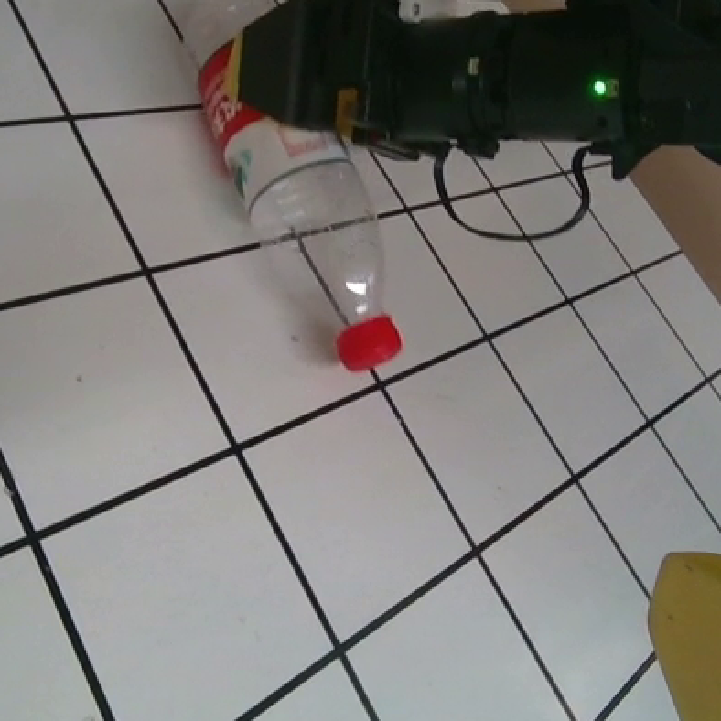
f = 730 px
depth of the bottle
No need to be exact. Answer in a sentence.
Seen from the camera, the bottle lies at a depth of 0.39 meters.

